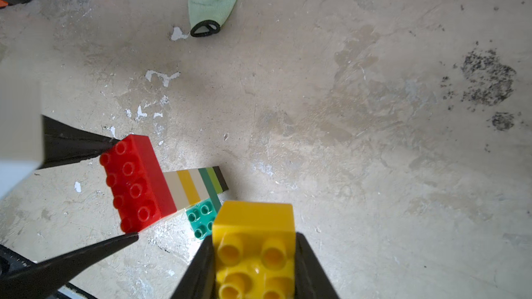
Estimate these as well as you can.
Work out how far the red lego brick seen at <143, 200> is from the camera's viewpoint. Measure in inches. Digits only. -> 6
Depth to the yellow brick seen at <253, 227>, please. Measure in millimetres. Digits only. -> 79
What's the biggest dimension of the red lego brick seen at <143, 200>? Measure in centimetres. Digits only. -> 6
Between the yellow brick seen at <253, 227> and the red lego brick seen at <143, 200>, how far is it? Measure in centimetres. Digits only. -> 11
